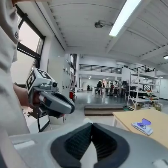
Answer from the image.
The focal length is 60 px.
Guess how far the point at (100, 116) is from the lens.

~2.35 m

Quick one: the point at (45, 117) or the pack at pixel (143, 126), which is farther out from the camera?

The point at (45, 117)

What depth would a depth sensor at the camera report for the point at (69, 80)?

~2.42 m

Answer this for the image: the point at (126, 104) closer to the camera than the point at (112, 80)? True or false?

True

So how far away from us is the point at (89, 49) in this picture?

~2.91 m

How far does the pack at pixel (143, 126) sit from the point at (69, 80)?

~2.39 m

